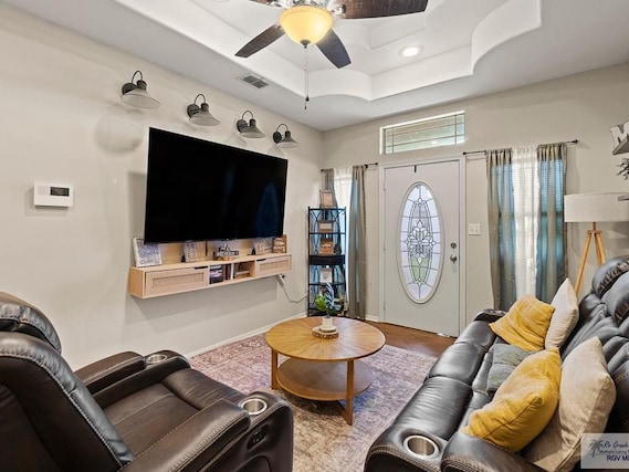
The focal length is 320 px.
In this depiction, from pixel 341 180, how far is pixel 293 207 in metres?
0.90

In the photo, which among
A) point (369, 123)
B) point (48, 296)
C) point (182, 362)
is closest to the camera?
point (182, 362)

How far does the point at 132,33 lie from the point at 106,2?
0.33 meters

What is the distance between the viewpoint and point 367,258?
4.65 meters

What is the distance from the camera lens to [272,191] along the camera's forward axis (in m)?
3.90

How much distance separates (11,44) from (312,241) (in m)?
3.59

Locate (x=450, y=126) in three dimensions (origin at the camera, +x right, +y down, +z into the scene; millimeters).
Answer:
(1701, -1370, 4032)

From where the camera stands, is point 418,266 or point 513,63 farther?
point 418,266

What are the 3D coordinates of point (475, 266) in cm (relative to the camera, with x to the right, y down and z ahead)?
(190, 36, 379)

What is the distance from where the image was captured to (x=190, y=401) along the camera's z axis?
157cm

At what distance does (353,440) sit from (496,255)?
2.56 meters

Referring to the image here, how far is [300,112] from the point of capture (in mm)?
4224

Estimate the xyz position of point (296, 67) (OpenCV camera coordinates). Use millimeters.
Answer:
(-200, -1889, 3591)

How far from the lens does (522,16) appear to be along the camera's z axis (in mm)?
2475

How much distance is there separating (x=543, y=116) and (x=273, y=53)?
2.88 meters

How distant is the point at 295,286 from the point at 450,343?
2106 millimetres

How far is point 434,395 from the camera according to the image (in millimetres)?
1657

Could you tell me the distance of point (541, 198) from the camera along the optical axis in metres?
3.33

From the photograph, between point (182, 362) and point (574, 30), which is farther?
point (574, 30)

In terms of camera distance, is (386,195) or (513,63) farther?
(386,195)

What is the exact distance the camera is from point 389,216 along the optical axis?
4427 millimetres

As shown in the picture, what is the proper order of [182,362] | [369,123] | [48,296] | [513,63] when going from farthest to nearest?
1. [369,123]
2. [513,63]
3. [48,296]
4. [182,362]

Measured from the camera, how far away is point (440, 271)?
404cm
